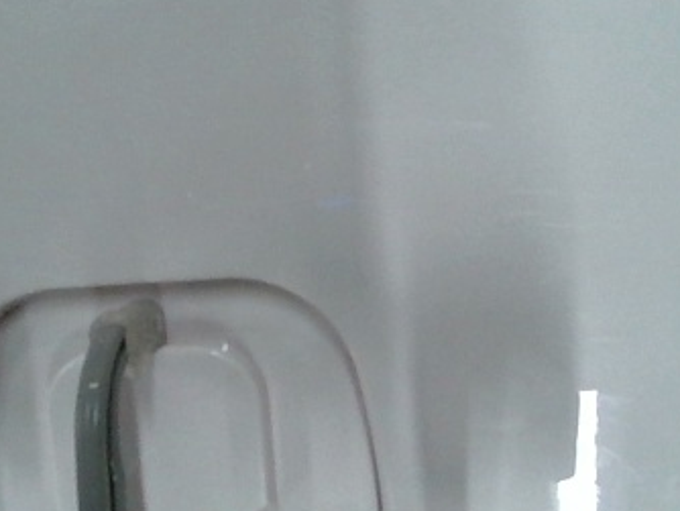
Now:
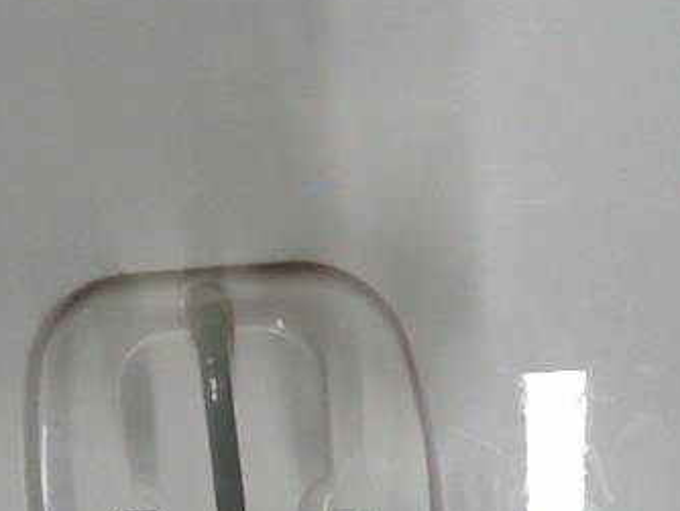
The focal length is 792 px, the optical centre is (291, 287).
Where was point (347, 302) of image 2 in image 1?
[290, 323]
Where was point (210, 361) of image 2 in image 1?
moved
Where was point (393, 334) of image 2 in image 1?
[340, 358]
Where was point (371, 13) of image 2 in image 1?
[316, 15]
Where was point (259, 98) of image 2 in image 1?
[197, 104]
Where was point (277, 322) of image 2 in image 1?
[218, 343]
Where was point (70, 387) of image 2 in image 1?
[0, 407]
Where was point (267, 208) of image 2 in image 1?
[206, 221]
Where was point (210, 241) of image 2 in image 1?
[146, 255]
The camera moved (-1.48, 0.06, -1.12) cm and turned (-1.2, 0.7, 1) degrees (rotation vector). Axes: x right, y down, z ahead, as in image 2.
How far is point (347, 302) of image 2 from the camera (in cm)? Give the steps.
Match in image 1: (290, 323)
Lens distortion: small
Without the rotation = (290, 323) rotated by (1.2, -0.7, -1) degrees = (281, 306)
Shift in x = 281 - 347 = -66 px
Pixels from centre = 281 - 291 = -10 px
Depth = (focal length * move right - pixels from centre * move ahead) / shift = (792 * (-1.48) - (-10) * (-1.12)) / (-66) = (-1172.16 - 11.2) / (-66) = -1183.36 / (-66) = 17.9 cm
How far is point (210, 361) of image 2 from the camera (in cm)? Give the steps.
Match in image 1: it moved, so can't triangulate
Depth by eye ~ 18.5 cm
